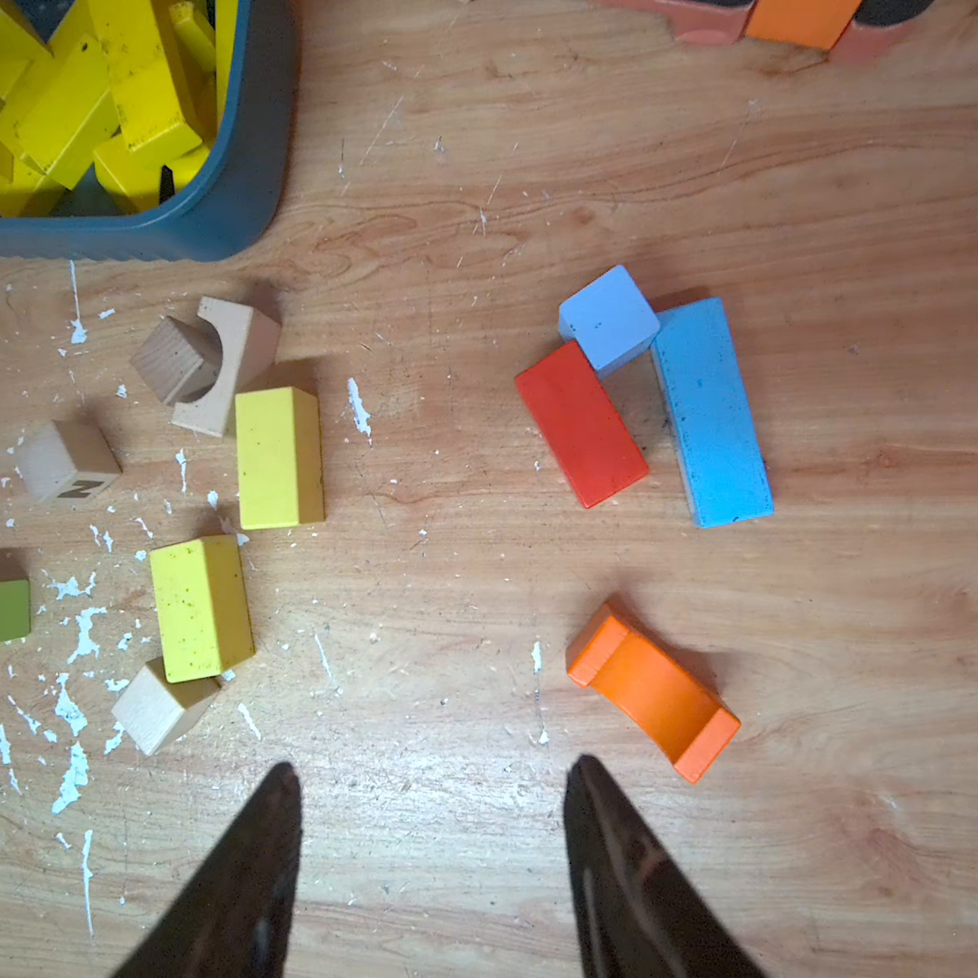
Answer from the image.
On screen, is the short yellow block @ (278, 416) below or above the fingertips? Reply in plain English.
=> In the picture, the short yellow block @ (278, 416) is above the fingertips.
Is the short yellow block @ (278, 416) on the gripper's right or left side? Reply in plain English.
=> To grasp the short yellow block @ (278, 416), the jaws have to slide left.
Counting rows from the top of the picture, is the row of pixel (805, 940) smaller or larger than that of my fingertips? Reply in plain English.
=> The row number is larger for pixel (805, 940).
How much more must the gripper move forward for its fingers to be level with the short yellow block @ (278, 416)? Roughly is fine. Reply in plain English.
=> In the pointing direction, the distance still to close between the jaws and the short yellow block @ (278, 416) is 7in.
